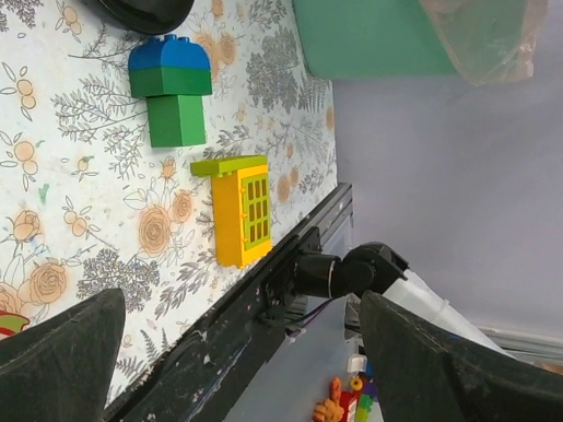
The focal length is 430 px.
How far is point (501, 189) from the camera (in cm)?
71.9
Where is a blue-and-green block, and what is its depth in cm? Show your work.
Position in the image: (175, 116)
Edges: (148, 123), (204, 118)
Size in pixels = sqrt((204 - 148)^2 + (123 - 118)^2) = 56 px
Actual size ≈ 4.4 cm
Depth = focal length * actual size / size in pixels = 430 * 4.4 / 56 = 33.8 cm
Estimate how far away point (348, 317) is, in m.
0.902
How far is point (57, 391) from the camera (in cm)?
9.8
